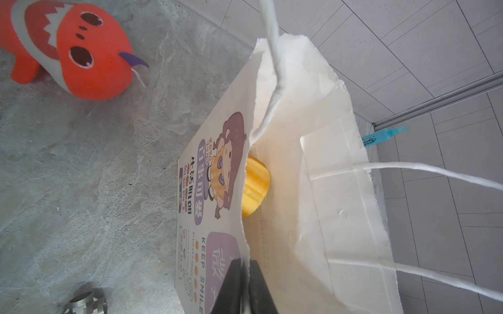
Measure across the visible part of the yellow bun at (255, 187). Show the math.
Actual span ≈ 7.6 cm
Opposite edges: (253, 211), (259, 161)
Span in pixels = √((259 - 253)² + (211 - 161)²) = 50 px
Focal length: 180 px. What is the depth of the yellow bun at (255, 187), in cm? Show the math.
Depth = focal length · actual span / span in pixels = 180 · 7.6 / 50 = 27.4 cm
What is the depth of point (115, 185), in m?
0.284
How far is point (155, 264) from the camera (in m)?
0.286
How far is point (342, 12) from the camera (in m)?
0.452
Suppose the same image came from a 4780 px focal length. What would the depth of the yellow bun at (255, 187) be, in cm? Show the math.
Depth = focal length · actual span / span in pixels = 4780 · 7.6 / 50 = 726.6 cm
